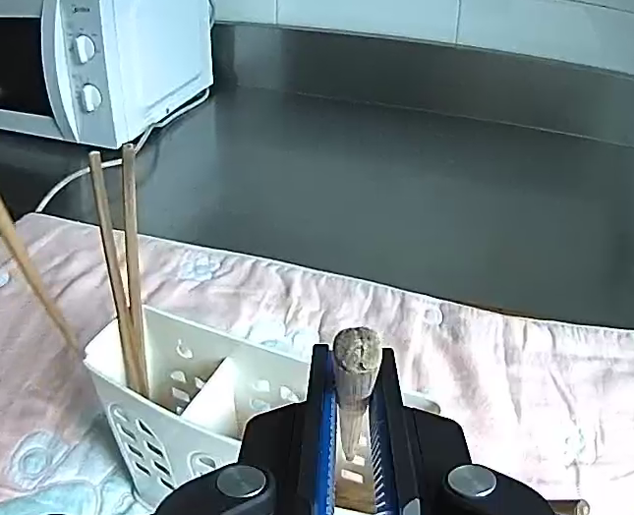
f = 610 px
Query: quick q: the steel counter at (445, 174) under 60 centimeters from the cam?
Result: Nope.
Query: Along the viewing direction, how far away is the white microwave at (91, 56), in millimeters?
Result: Roughly 775 millimeters.
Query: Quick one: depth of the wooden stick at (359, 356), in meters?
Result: Roughly 0.109 meters.
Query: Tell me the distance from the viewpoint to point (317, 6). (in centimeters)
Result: Roughly 100.6 centimeters.
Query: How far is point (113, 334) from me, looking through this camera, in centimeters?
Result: Roughly 34.6 centimeters.
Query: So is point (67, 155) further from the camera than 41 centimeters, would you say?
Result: Yep.
